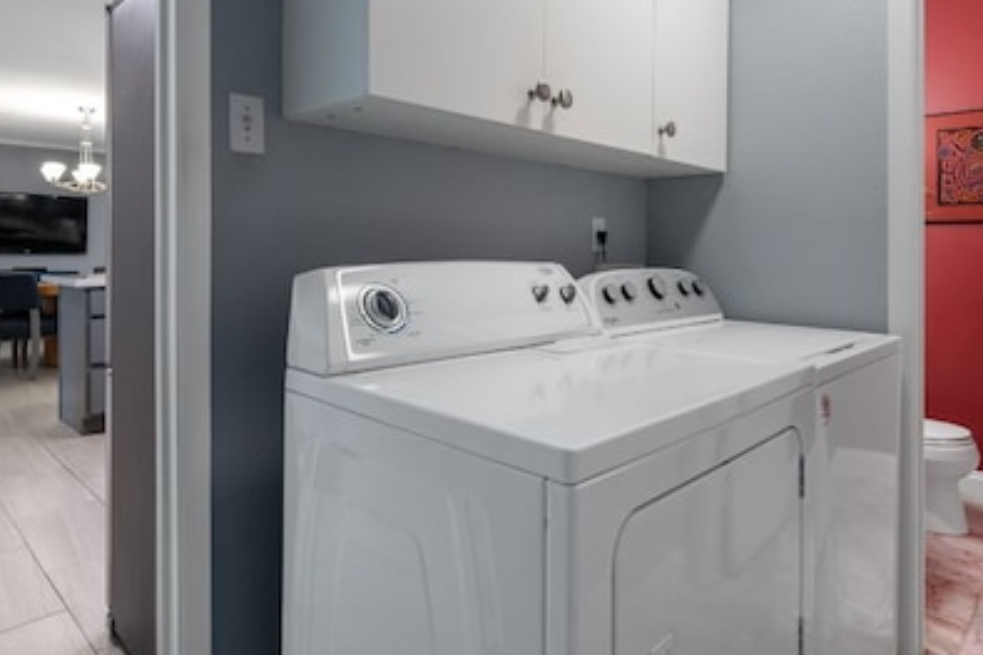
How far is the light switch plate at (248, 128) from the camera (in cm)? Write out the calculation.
Endpoints: (246, 94), (246, 155)
Physical span ≈ 11.9 cm
Span in the image = 155 - 94 = 61 px
Focal length ≈ 670 px
Depth = focal length · physical span / span in the image = 670 · 11.9 / 61 = 130.7 cm
